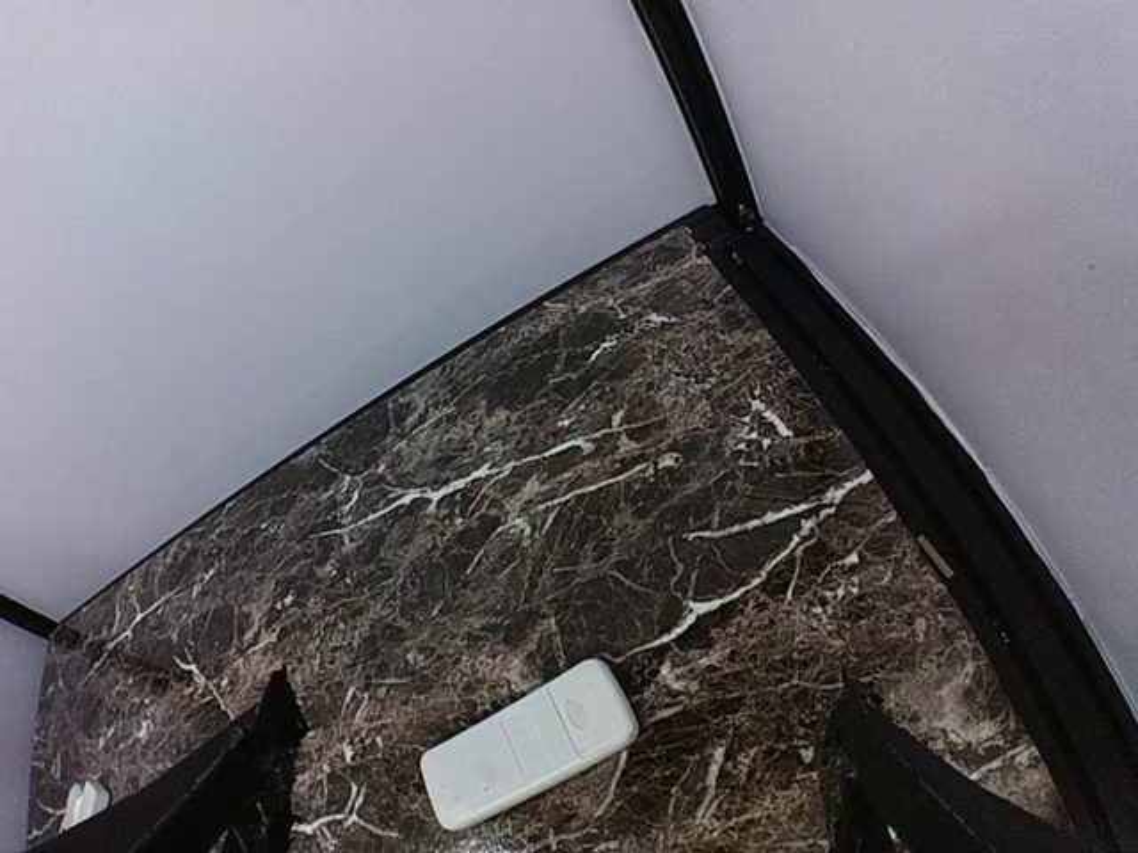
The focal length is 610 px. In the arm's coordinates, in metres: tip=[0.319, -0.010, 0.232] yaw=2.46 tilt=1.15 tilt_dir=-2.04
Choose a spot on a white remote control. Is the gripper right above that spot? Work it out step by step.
White remote control: pixel (575, 720)
Going straight down, the gripper lands at: (755, 782)
Gap right in the picture: about -0.090 m
Gap up in the picture: about 0.043 m
Picture right, in the arm's axes = (cos(yaw), sin(yaw)) = (cos(2.46), sin(2.46)) = (-0.777, 0.630)
Picture up, in the arm's axes = (-sin(yaw), cos(yaw)) = (-0.630, -0.777)
Move = gap right * picture right + gap up * picture up = -0.090 * (-0.777, 0.630) + 0.043 * (-0.630, -0.777) = (0.043, -0.090) m
Goal = tip + move = (0.319, -0.010) + (0.043, -0.090) = (0.362, -0.100) m
Distance to move = sqrt(0.043^2 + (-0.090)^2) = 0.100 m
Lined up (within 0.02 m)? 0.100 >= 0.02, so no
